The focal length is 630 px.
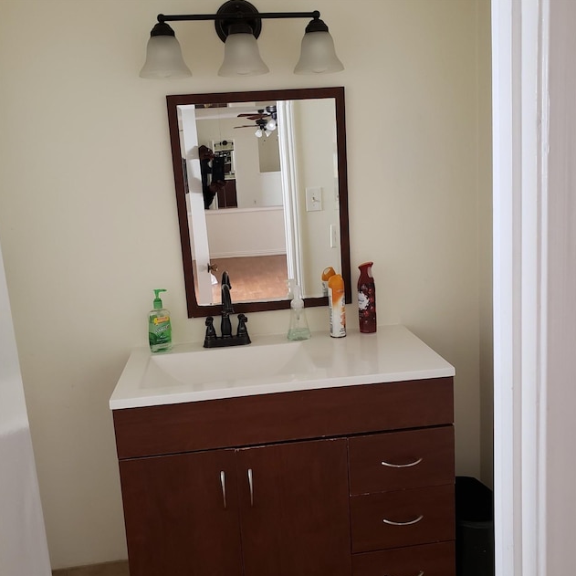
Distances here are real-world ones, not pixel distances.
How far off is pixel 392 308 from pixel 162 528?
1.10 m

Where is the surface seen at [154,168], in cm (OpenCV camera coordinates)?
(-46, -41, 215)

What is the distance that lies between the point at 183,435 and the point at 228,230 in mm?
741

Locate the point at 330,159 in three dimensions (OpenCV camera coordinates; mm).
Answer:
(150, -450, 2194)

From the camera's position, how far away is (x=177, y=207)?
2161 millimetres

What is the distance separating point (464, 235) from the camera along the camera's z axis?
2.31m

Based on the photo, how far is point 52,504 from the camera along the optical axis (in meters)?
2.31

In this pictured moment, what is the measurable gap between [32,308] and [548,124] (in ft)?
6.66

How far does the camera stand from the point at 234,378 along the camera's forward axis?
81.2 inches

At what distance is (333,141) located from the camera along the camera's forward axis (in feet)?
7.17

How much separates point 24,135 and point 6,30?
0.33m

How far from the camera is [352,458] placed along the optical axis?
1842 millimetres

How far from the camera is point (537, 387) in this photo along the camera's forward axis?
508 mm

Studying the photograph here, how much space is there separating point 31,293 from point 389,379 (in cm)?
126

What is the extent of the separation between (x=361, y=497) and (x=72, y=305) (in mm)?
1168

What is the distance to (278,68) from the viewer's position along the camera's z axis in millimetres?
2131

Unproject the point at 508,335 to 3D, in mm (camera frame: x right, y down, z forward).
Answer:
(186, 40, 528)

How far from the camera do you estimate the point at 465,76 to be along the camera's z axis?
87.1 inches
